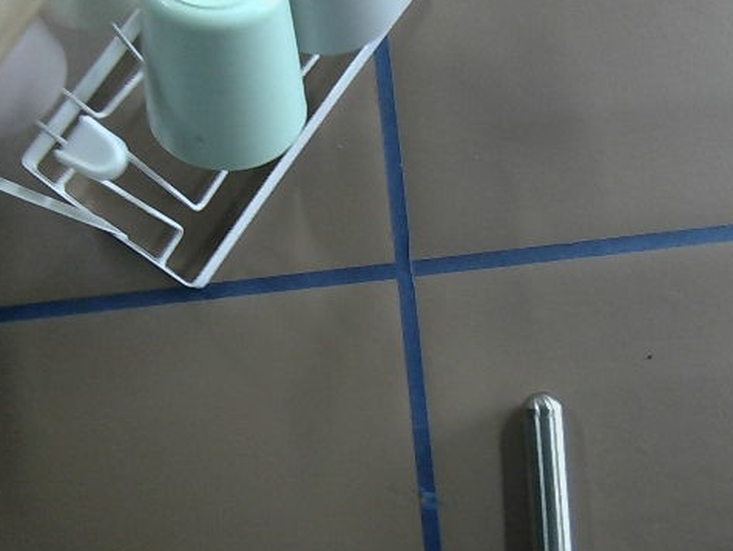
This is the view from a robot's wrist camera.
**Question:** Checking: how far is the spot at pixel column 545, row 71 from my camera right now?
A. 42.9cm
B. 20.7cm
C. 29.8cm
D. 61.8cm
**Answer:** A

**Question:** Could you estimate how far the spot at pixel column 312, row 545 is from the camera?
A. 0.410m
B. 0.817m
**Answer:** A

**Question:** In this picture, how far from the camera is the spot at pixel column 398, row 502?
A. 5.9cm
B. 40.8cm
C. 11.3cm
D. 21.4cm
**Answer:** B

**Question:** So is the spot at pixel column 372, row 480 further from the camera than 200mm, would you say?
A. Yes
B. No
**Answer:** A

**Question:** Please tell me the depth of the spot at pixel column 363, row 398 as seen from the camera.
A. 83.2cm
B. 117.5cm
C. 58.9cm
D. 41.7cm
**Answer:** D

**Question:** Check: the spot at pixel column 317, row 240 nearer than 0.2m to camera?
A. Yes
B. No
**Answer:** B

